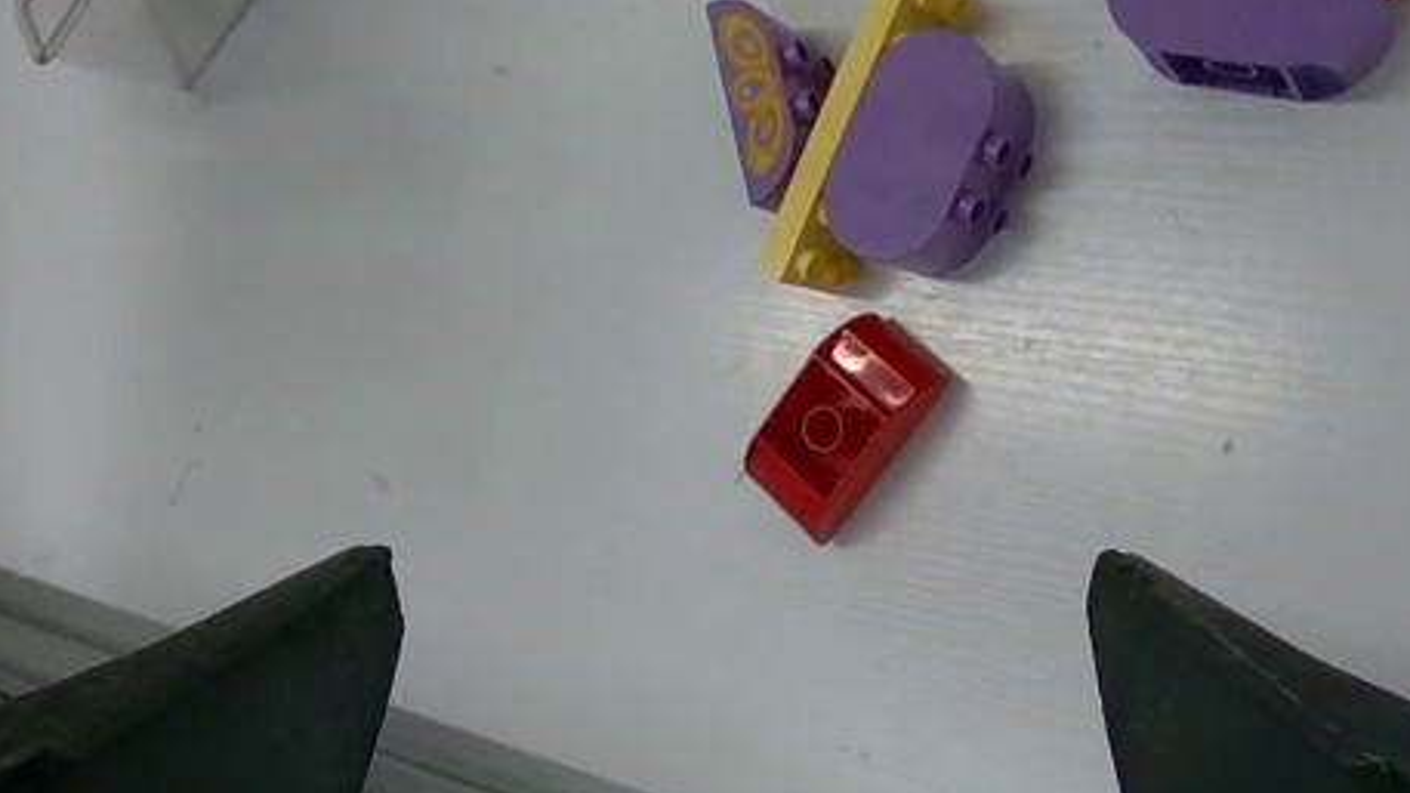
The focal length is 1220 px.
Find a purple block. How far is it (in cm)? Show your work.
Pixel: (933, 155)
Opposite edges: (885, 261), (983, 51)
Span in pixels = sqrt((983 - 885)^2 + (261 - 51)^2) = 232 px
True span: about 5.9 cm
Depth = focal length * true span / span in pixels = 1220 * 5.9 / 232 = 31.0 cm
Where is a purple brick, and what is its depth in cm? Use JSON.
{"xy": [775, 78], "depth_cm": 34.1}
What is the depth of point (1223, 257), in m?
0.31
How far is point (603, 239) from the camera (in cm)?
41.1
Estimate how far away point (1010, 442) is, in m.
0.34
